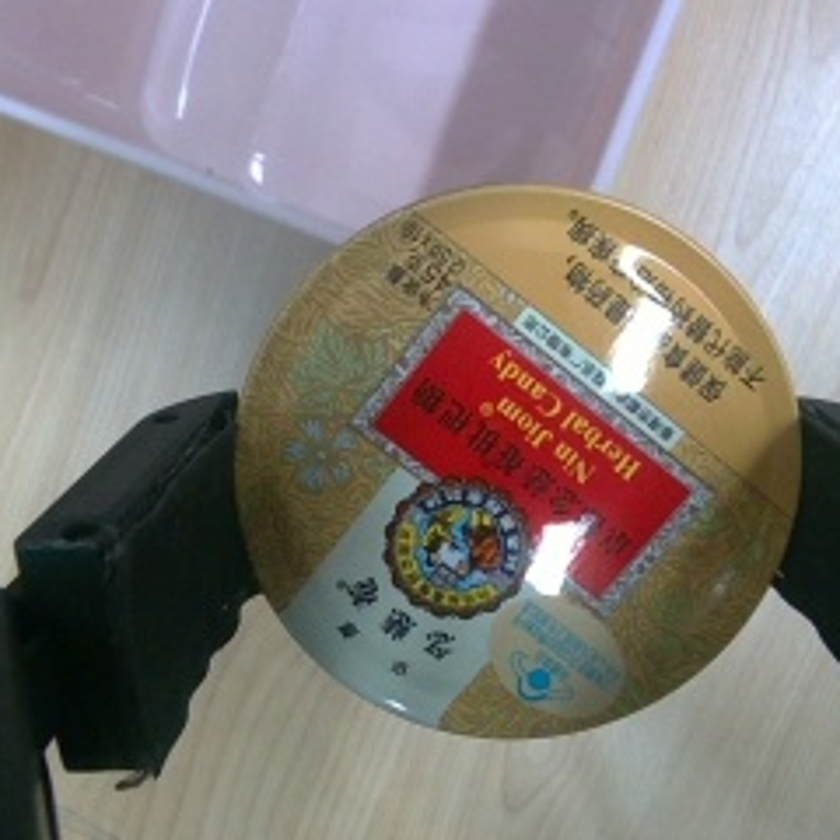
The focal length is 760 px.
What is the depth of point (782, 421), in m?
0.089
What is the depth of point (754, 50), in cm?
23.6
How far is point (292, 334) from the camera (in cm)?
8.7
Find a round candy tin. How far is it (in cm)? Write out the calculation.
Pixel: (519, 453)
Edge pixels: (239, 462), (799, 462)
Span in pixels = 799 - 239 = 560 px
Physical span: about 6.7 cm
Distance from the camera = focal length * physical span / span in pixels = 760 * 6.7 / 560 = 9.1 cm
